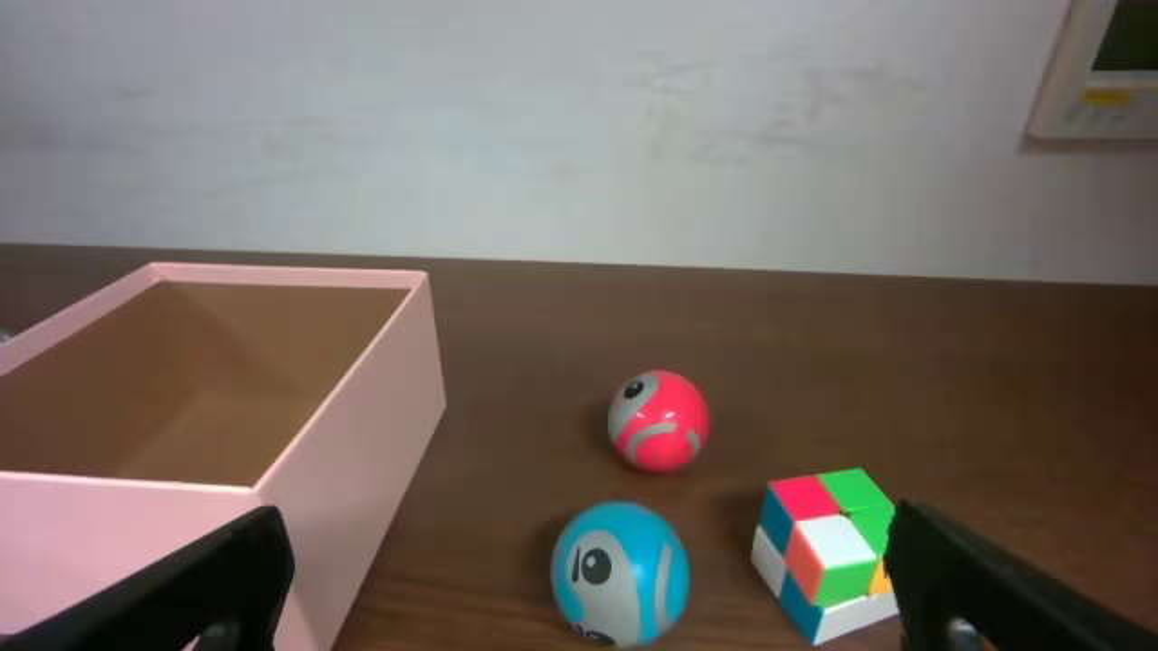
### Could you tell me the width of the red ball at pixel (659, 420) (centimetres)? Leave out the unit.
5.7

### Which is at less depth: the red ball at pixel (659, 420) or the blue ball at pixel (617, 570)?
blue ball

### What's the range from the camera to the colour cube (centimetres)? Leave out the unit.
24.2

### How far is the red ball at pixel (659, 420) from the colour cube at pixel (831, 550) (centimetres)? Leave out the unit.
11.1

